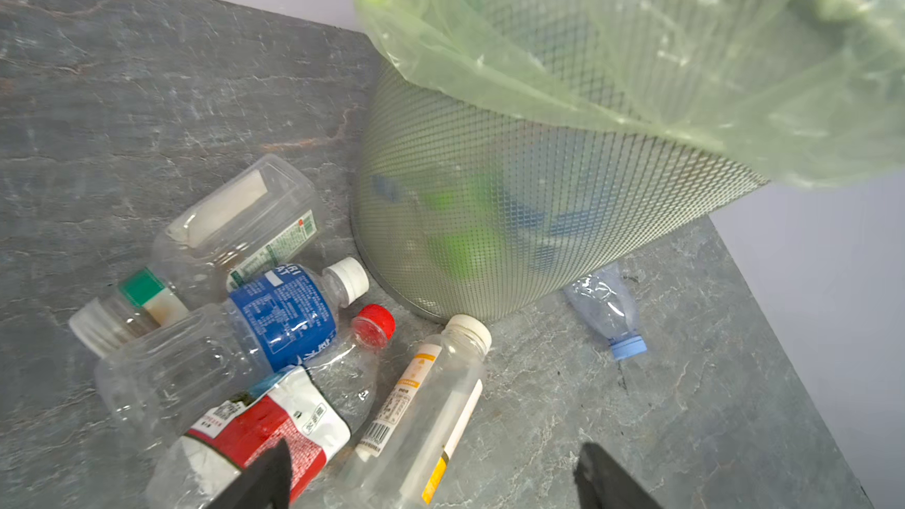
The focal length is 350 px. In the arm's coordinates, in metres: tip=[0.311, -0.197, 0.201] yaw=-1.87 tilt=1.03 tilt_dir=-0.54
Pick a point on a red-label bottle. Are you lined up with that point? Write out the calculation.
Red-label bottle: pixel (266, 431)
Going straight down, the gripper lands at: (321, 480)
Gap right in the image ≈ -0.041 m
Gap up in the image ≈ 0.022 m
Image right, in the arm's axes = (cos(yaw), sin(yaw)) = (cos(-1.87), sin(-1.87)) = (-0.295, -0.956)
Image up, in the arm's axes = (-sin(yaw), cos(yaw)) = (0.956, -0.295)
Move = gap right · image right + gap up · image up = -0.041 · (-0.295, -0.956) + 0.022 · (0.956, -0.295) = (0.033, 0.033) m
Goal = tip + move = (0.311, -0.197) + (0.033, 0.033) = (0.344, -0.164) m
Distance to move = √(0.033² + 0.033²) = 0.047 m
Lined up (within 0.02 m)? 0.047 ≥ 0.02, so no
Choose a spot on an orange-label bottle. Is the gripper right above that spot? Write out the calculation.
Orange-label bottle: pixel (422, 410)
Going straight down, the gripper lands at: (321, 480)
Gap right in the image ≈ 0.055 m
Gap up in the image ≈ 0.039 m
Image right, in the arm's axes = (cos(yaw), sin(yaw)) = (cos(-1.87), sin(-1.87)) = (-0.295, -0.956)
Image up, in the arm's axes = (-sin(yaw), cos(yaw)) = (0.956, -0.295)
Move = gap right · image right + gap up · image up = 0.055 · (-0.295, -0.956) + 0.039 · (0.956, -0.295) = (0.021, -0.064) m
Goal = tip + move = (0.311, -0.197) + (0.021, -0.064) = (0.332, -0.261) m
Distance to move = √(0.021² + (-0.064)²) = 0.067 m
Lined up (within 0.02 m)? 0.067 ≥ 0.02, so no
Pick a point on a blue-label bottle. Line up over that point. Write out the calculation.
Blue-label bottle: pixel (279, 318)
Going straight down, the gripper lands at: (321, 480)
Gap right in the image ≈ -0.046 m
Gap up in the image ≈ 0.083 m
Image right, in the arm's axes = (cos(yaw), sin(yaw)) = (cos(-1.87), sin(-1.87)) = (-0.295, -0.956)
Image up, in the arm's axes = (-sin(yaw), cos(yaw)) = (0.956, -0.295)
Move = gap right · image right + gap up · image up = -0.046 · (-0.295, -0.956) + 0.083 · (0.956, -0.295) = (0.093, 0.019) m
Goal = tip + move = (0.311, -0.197) + (0.093, 0.019) = (0.404, -0.178) m
Distance to move = √(0.093² + 0.019²) = 0.095 m
Lined up already (within 0.02 m)? 0.095 ≥ 0.02, so no
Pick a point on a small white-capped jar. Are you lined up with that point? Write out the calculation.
Small white-capped jar: pixel (126, 313)
Going straight down, the gripper lands at: (321, 480)
Gap right in the image ≈ -0.131 m
Gap up in the image ≈ 0.083 m
Image right, in the arm's axes = (cos(yaw), sin(yaw)) = (cos(-1.87), sin(-1.87)) = (-0.295, -0.956)
Image up, in the arm's axes = (-sin(yaw), cos(yaw)) = (0.956, -0.295)
Move = gap right · image right + gap up · image up = -0.131 · (-0.295, -0.956) + 0.083 · (0.956, -0.295) = (0.118, 0.101) m
Goal = tip + move = (0.311, -0.197) + (0.118, 0.101) = (0.429, -0.096) m
Distance to move = √(0.118² + 0.101²) = 0.155 m
Lined up (within 0.02 m)? 0.155 ≥ 0.02, so no
